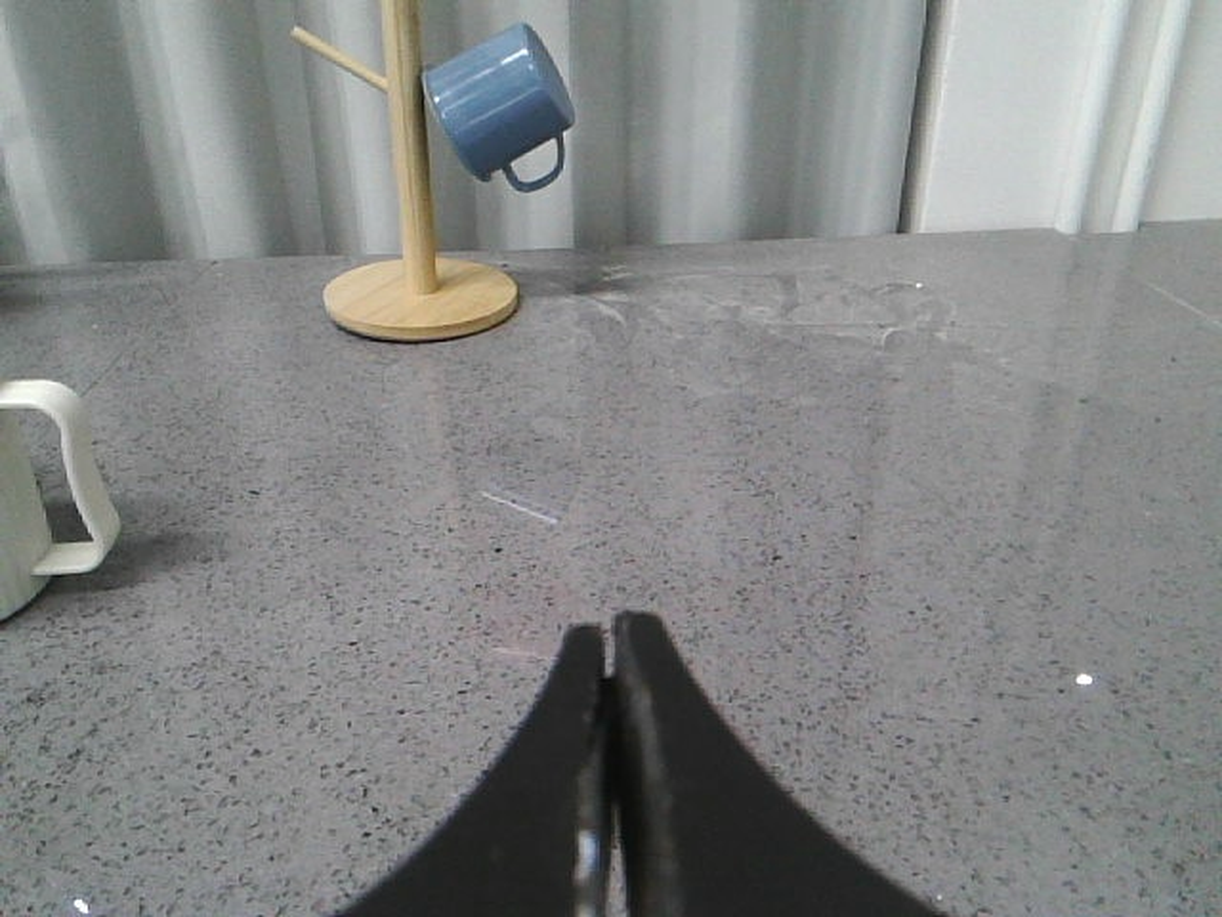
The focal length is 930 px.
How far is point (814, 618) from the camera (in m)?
0.34
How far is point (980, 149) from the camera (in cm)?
74.5
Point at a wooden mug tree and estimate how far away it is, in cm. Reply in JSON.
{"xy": [413, 297], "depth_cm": 60.6}
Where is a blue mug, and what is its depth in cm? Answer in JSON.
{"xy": [499, 96], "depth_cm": 53.1}
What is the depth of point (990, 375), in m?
0.52
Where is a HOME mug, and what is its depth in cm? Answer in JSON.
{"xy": [31, 558], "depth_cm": 34.6}
